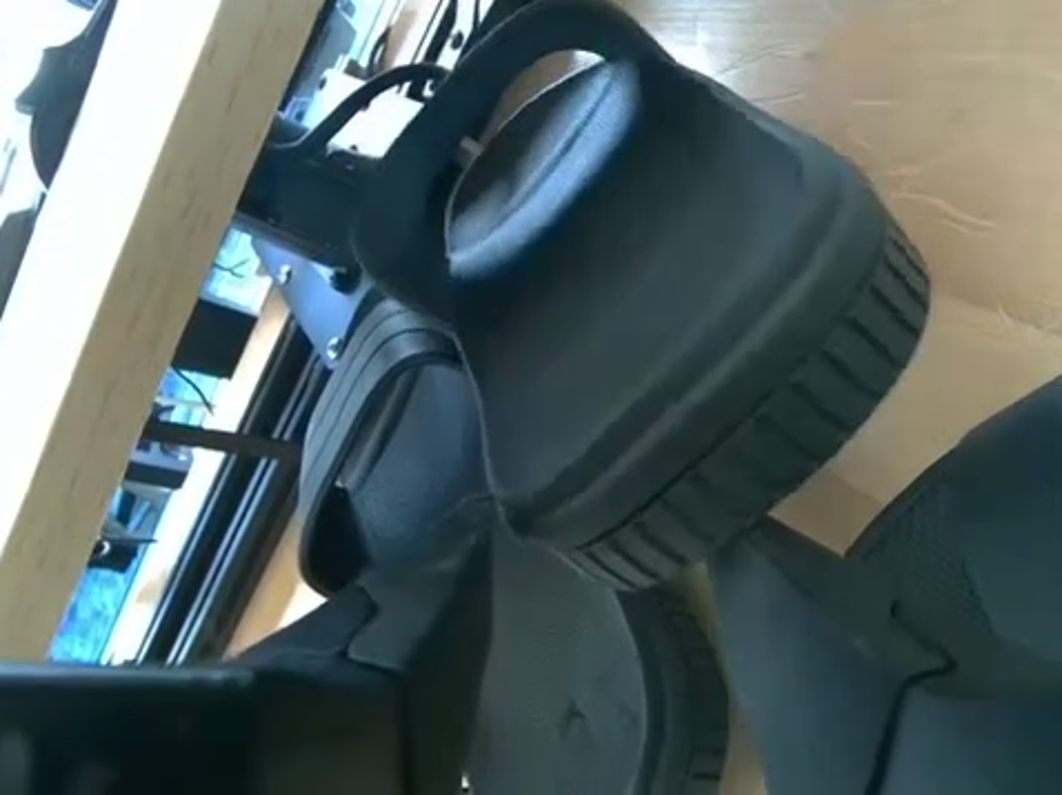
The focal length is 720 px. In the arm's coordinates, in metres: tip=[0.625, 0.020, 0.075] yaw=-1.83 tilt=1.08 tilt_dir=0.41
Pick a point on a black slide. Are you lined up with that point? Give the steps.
Black slide: pixel (678, 383)
Going straight down, the gripper lands at: (837, 578)
Gap right in the image: about 0.026 m (measured in the arm's xy plane; from this camera angle, the point appears left of the landing spot)
Gap up in the image: about 0.011 m
Image right, in the arm's axes = (cos(yaw), sin(yaw)) = (cos(-1.83), sin(-1.83)) = (-0.256, -0.967)
Image up, in the arm's axes = (-sin(yaw), cos(yaw)) = (0.967, -0.256)
Move = gap right * image right + gap up * image up = 0.026 * (-0.256, -0.967) + 0.011 * (0.967, -0.256) = (0.004, -0.028) m
New position = tip + move = (0.625, 0.020) + (0.004, -0.028) = (0.629, -0.008) m
Distance to move = sqrt(0.004^2 + (-0.028)^2) = 0.028 m
Lined up (within 0.02 m)? 0.028 >= 0.02, so no
